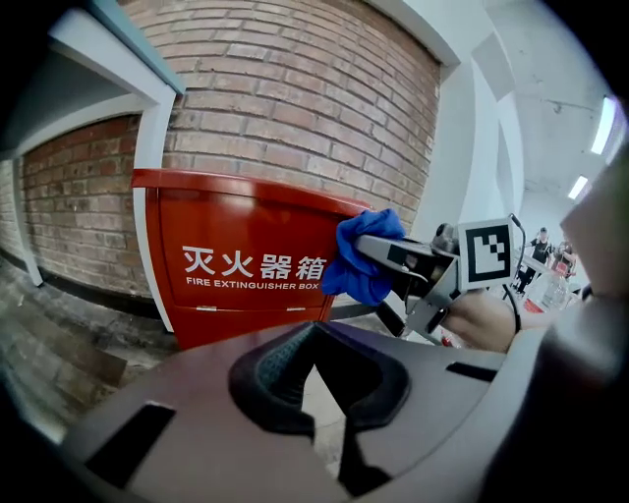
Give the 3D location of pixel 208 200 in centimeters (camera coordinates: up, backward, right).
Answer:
(6.3, -16.3, -13.5)

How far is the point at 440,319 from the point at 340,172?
0.452m

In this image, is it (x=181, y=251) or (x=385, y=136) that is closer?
(x=181, y=251)

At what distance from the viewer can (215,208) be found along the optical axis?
0.557 ft

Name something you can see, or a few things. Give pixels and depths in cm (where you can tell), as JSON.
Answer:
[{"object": "cloth", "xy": [362, 257], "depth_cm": 19.9}, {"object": "box", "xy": [236, 265], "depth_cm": 21.0}, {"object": "table", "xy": [108, 60]}, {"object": "brick wall", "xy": [294, 108]}]

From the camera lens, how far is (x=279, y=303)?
10.48 inches

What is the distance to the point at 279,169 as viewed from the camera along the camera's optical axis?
14.93 inches

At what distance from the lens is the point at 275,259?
0.226 m

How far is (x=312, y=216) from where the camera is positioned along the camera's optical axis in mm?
215

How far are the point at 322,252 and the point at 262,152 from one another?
323 millimetres

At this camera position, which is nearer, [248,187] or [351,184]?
[248,187]

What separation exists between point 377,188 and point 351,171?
0.130 m

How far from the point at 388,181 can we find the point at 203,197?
1.916 feet

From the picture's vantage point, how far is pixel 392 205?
55.7 cm

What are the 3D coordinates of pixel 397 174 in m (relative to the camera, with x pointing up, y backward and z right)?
(0.300, -0.505, 0.330)

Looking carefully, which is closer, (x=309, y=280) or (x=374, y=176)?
(x=309, y=280)

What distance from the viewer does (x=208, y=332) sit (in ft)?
0.799

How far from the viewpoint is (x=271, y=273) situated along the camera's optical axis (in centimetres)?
23.4
